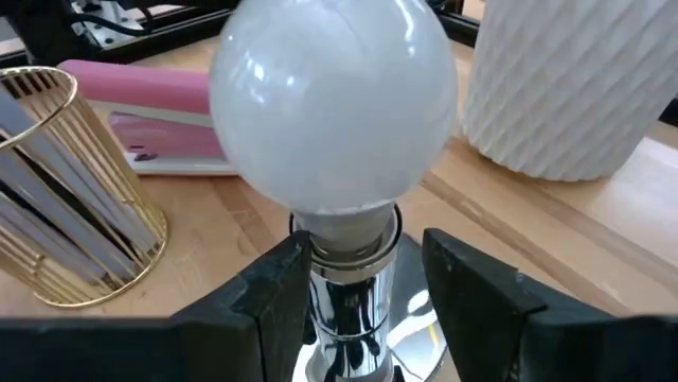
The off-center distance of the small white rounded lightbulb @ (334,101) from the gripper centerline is 1.2 cm to the left.
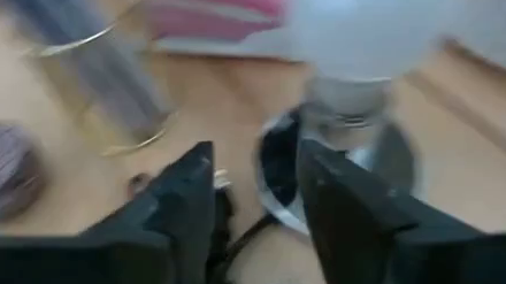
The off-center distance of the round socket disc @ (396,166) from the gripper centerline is 9.1 cm to the right.
